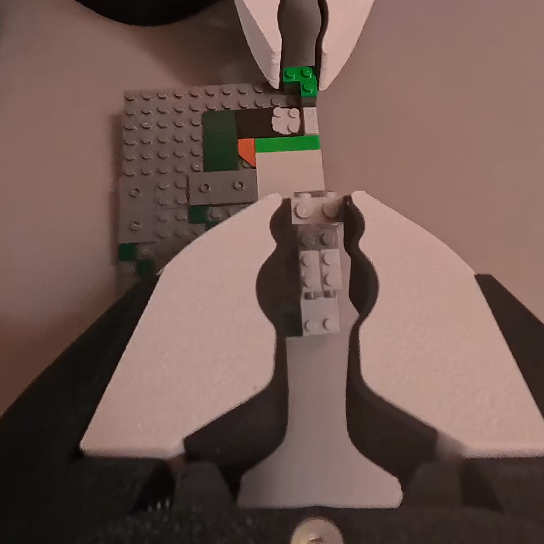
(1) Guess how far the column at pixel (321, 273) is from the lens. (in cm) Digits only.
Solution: 15.5
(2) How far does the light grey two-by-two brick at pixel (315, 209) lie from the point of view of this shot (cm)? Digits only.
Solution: 13.4
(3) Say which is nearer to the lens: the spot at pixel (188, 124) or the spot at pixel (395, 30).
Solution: spot at pixel (188, 124)
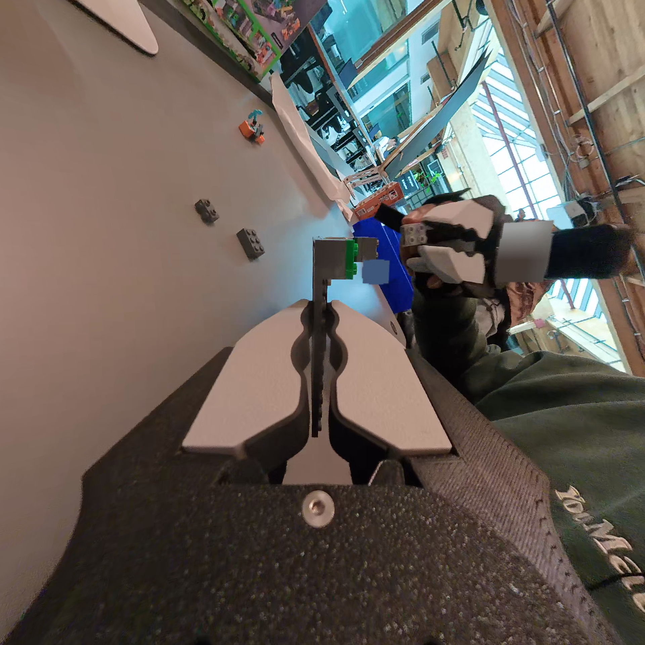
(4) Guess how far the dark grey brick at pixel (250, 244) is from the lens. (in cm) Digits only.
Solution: 24.3
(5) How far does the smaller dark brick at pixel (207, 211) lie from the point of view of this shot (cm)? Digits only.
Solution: 21.2
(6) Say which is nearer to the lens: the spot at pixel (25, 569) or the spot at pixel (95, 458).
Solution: spot at pixel (25, 569)
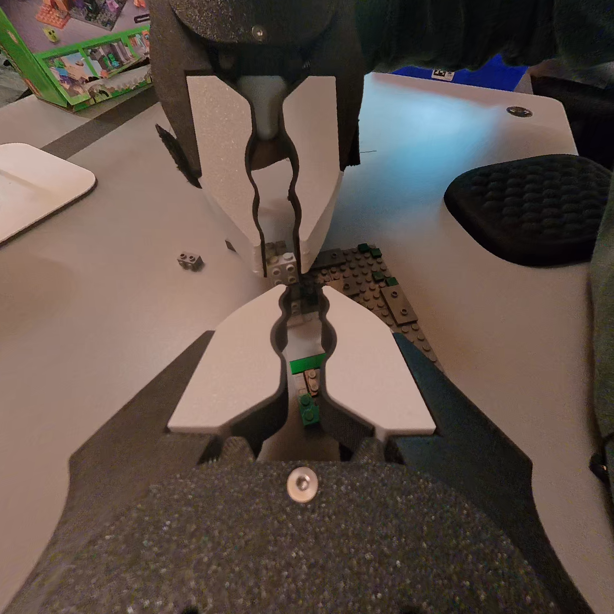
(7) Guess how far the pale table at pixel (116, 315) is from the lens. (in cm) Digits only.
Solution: 19.0
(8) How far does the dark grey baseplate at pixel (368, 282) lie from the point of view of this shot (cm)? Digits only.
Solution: 20.4
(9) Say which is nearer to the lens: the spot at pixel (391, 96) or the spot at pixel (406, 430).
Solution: spot at pixel (406, 430)
